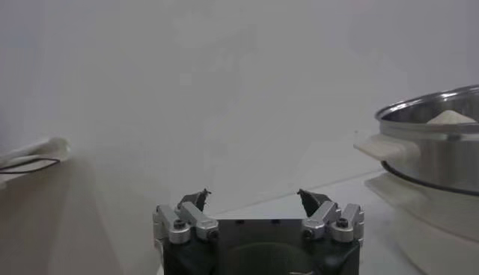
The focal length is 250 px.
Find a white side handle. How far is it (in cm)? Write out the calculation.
Location: (386, 148)
Opposite edges: (358, 142), (418, 156)
Apparent size = √((418 - 358)² + (156 - 142)²) = 62 px
Real size ≈ 8.1 cm
Depth = focal length × real size / apparent size = 250 × 8.1 / 62 = 32.7 cm
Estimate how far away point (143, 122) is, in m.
0.635
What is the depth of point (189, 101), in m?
0.632
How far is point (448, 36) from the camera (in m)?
0.639
